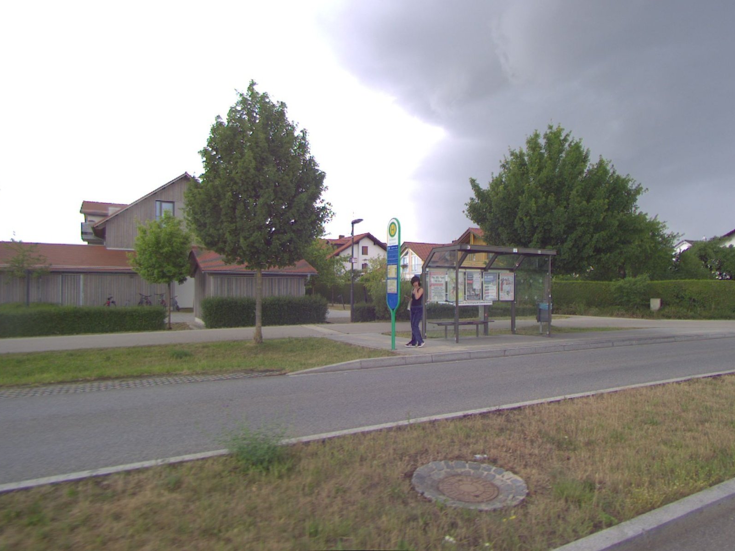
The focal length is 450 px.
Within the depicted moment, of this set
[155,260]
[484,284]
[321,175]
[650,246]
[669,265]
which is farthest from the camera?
[669,265]

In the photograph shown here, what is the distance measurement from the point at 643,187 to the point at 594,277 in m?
15.8

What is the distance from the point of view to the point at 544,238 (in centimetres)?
1560

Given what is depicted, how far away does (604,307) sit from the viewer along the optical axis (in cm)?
2699

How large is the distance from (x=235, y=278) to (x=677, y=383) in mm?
16112

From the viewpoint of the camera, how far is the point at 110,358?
1031cm

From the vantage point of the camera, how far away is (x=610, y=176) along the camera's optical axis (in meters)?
15.2

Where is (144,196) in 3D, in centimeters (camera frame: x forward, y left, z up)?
(3383, 1667, 566)

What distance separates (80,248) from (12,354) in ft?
80.0

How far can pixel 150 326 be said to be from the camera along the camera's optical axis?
1610cm

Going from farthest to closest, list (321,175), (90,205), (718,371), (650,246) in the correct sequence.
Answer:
(90,205) → (650,246) → (321,175) → (718,371)

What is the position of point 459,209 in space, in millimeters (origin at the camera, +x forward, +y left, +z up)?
(16897, -3430, 2357)

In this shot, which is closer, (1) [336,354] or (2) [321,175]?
(1) [336,354]

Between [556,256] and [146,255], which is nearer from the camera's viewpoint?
[556,256]

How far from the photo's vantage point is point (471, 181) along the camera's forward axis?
54.4 feet

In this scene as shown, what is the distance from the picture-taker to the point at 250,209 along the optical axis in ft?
36.0

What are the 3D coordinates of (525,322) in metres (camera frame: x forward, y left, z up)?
(16.89, -5.88, -1.69)

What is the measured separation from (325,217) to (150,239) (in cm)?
1020

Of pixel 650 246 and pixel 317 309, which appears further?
pixel 650 246

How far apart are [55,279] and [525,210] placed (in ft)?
91.1

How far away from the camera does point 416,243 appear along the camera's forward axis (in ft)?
189

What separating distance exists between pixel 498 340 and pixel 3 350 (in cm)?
1202

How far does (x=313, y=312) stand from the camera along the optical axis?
1908 cm
